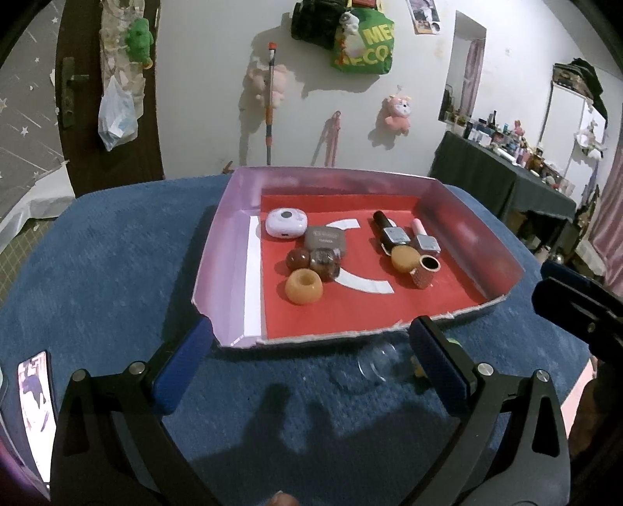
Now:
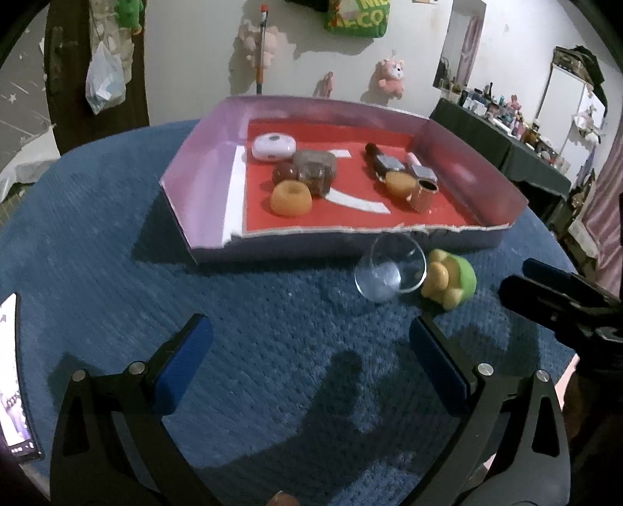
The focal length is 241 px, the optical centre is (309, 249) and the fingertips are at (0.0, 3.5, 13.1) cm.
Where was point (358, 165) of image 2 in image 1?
[366, 236]
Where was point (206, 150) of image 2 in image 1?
[224, 223]
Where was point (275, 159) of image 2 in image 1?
[288, 236]
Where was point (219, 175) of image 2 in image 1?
[236, 253]
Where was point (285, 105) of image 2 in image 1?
[296, 173]
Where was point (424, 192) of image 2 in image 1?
[427, 271]
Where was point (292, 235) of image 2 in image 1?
[306, 343]
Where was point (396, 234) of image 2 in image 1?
[395, 331]
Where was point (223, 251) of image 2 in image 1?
[248, 349]
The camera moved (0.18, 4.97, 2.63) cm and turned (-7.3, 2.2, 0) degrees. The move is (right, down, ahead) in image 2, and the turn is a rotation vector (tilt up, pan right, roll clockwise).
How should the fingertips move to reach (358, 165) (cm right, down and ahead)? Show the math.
Same point in image 1: (366, 236)
Lens distortion: too large to triangulate
Estimated depth ≈ 28.9 cm
Right of the camera ≈ 6.2 cm
Down from the camera ≈ -10.7 cm
From the fingertips = (right, down, depth) - fingertips = (6.2, -10.7, 28.9) - (0.0, 3.5, 13.1) = (6.2, -14.2, 15.8) cm
Between the fingers? no
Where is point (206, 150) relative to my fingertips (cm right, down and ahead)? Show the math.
Same point in image 1: (224, 223)
Lens distortion: too large to triangulate
Estimated depth ≈ 20.6 cm
Right of the camera ≈ -10.0 cm
Down from the camera ≈ -9.6 cm
From the fingertips = (right, down, depth) - fingertips = (-10.0, -9.6, 20.6) - (0.0, 3.5, 13.1) = (-10.0, -13.1, 7.5) cm
Between the fingers? no
